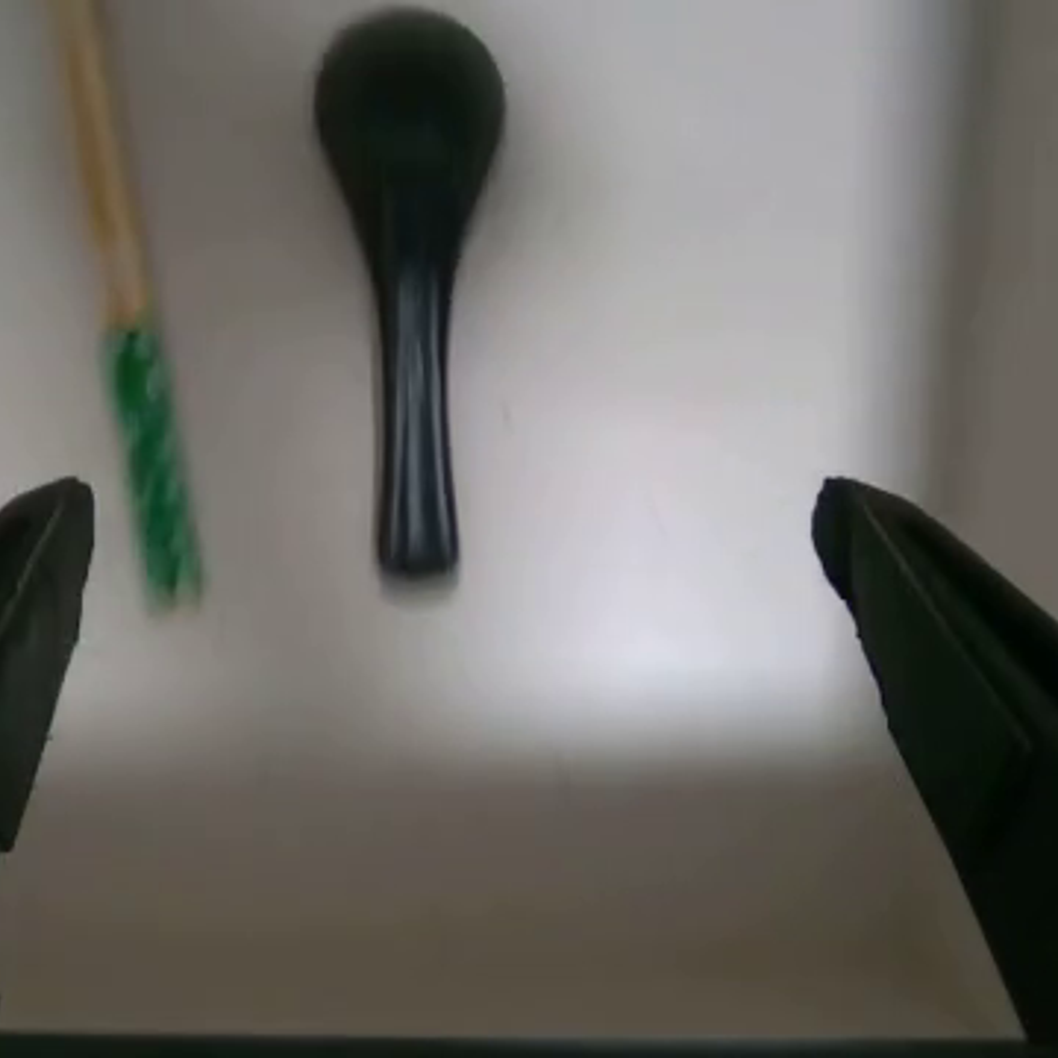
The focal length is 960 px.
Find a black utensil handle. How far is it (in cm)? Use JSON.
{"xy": [415, 542], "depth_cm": 24.6}
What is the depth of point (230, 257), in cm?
24.0
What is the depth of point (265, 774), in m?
0.273
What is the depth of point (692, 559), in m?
0.260
